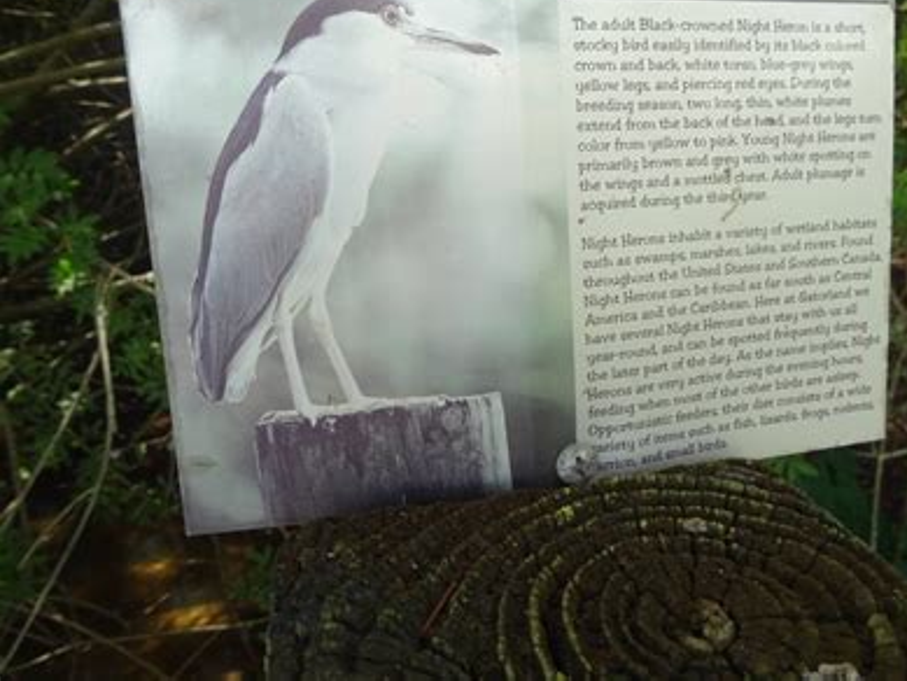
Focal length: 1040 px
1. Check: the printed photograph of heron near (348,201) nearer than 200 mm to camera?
No
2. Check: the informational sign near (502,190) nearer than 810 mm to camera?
Yes
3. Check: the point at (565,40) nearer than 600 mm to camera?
Yes
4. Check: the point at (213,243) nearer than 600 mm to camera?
Yes
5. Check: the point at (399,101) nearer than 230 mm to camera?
No
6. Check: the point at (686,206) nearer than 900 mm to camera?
Yes
